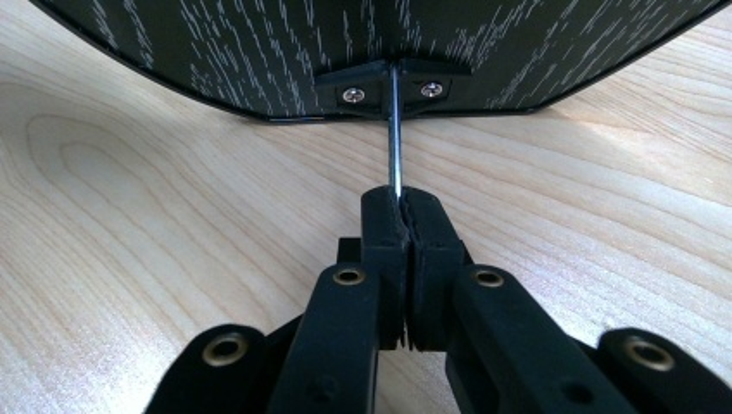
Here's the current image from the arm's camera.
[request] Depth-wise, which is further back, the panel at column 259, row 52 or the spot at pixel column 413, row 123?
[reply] the spot at pixel column 413, row 123
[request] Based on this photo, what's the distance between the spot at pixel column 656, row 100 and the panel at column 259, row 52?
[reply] about 14.8 cm
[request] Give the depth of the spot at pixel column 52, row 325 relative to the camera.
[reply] about 10.1 cm
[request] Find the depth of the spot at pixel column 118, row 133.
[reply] about 13.5 cm
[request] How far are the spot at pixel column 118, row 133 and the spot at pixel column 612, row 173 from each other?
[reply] about 17.4 cm
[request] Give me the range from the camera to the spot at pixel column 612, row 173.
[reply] about 12.7 cm
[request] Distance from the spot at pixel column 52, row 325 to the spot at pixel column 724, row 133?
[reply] about 22.5 cm
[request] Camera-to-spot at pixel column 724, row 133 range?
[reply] about 13.5 cm
